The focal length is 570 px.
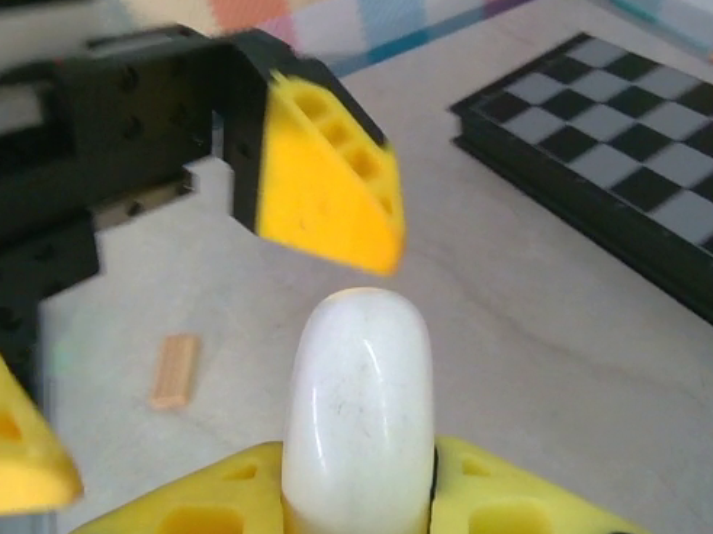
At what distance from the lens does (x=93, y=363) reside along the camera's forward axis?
491 mm

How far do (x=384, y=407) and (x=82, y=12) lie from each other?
0.141 metres

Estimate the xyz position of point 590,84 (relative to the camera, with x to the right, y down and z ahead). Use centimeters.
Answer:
(21.9, -17.1, 53.6)

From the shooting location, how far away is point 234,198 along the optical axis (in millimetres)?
199

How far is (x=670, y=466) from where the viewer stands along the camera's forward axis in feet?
1.149

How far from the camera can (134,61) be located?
0.495 feet

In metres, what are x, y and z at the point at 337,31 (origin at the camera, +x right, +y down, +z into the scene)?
(-0.025, -0.305, 0.733)

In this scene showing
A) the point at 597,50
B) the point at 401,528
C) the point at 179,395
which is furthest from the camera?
the point at 597,50

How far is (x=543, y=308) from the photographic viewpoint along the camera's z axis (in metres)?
0.439

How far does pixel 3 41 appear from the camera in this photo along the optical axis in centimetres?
14.0

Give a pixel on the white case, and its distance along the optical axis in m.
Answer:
(359, 407), 0.070 m

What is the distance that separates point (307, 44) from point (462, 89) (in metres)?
0.220

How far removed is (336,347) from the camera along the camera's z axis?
0.075 m

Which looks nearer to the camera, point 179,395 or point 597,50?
point 179,395

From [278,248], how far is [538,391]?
265 mm

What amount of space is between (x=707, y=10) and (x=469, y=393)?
0.508 meters

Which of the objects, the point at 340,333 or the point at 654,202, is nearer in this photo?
the point at 340,333

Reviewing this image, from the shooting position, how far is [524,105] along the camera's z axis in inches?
21.12
